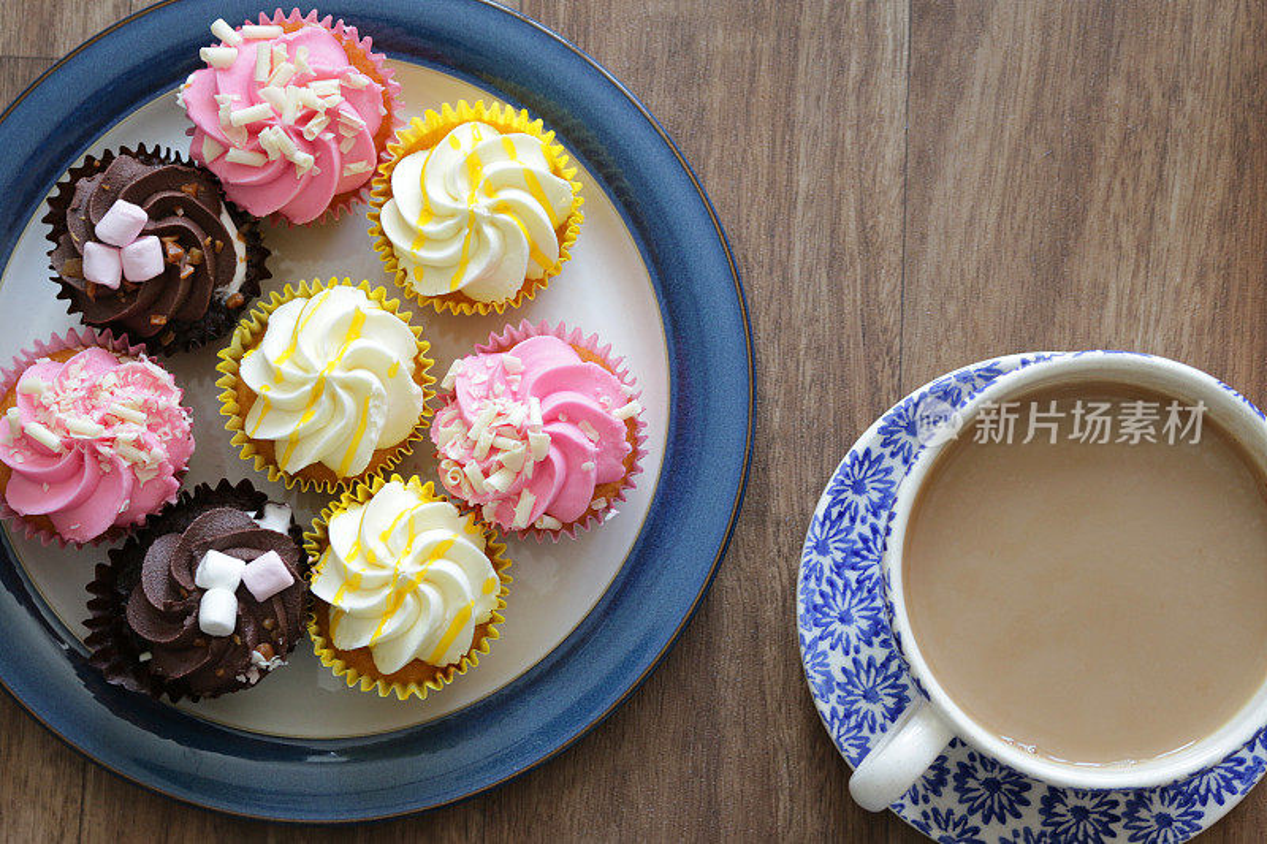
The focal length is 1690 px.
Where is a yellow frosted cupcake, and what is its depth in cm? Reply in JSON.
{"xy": [403, 588], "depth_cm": 50.3}
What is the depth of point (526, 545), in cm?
52.9
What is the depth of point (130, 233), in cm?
50.8
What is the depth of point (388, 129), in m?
0.537
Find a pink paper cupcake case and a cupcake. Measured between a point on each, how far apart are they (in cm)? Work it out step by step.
Pink paper cupcake case: pixel (624, 380), depth: about 52.9 cm
Cupcake: pixel (152, 249), depth: about 50.9 cm
Difference across the image: about 14.7 cm
Depth difference = 52.9 - 50.9 = 2.0 cm
Straight-line distance = sqrt(difference across the image^2 + depth difference^2) = sqrt(14.7^2 + 2.0^2) = 14.8 cm
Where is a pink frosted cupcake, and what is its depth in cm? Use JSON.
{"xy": [290, 114], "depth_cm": 51.4}
